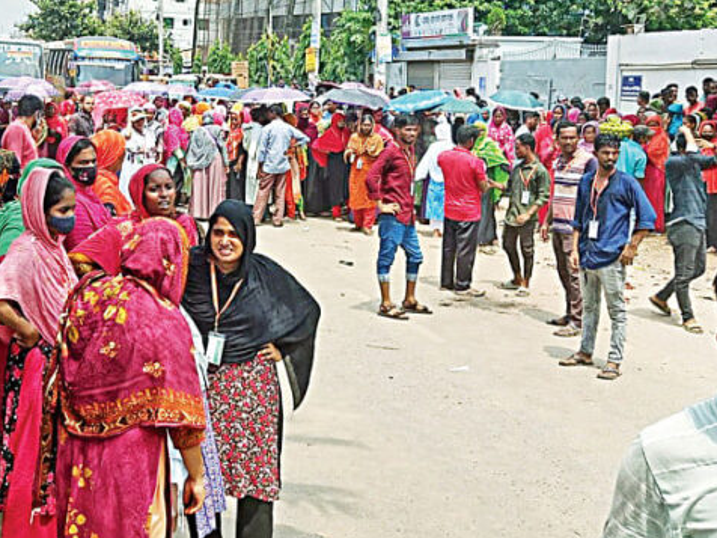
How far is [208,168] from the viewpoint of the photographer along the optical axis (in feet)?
54.7

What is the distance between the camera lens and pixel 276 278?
4761 mm

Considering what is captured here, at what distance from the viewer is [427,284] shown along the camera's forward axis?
12.3 metres

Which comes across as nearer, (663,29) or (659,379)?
(659,379)

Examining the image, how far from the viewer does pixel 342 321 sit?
1029cm

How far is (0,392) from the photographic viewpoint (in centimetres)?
523

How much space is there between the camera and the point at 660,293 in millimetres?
10751

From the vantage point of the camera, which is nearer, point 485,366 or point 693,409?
point 693,409

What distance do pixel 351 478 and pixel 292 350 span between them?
1747 millimetres

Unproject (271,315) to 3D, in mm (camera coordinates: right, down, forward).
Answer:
(-353, 190, 4677)

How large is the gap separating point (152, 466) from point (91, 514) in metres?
0.24

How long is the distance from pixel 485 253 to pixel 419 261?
13.6 feet

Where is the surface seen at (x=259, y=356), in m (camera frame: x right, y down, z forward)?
(-0.40, 0.35, 4.62)

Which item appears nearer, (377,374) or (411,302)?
(377,374)

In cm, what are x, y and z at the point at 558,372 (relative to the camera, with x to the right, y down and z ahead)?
(151, 79, 868)

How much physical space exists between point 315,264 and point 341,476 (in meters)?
7.14

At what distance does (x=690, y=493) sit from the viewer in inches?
88.0

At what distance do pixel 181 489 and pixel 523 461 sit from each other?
3.25m

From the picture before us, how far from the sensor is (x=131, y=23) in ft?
228

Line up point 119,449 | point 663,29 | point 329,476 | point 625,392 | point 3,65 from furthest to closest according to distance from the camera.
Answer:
point 663,29, point 3,65, point 625,392, point 329,476, point 119,449

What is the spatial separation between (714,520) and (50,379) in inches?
91.4

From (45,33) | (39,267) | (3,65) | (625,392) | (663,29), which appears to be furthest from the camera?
(45,33)

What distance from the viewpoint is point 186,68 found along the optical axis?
66131mm
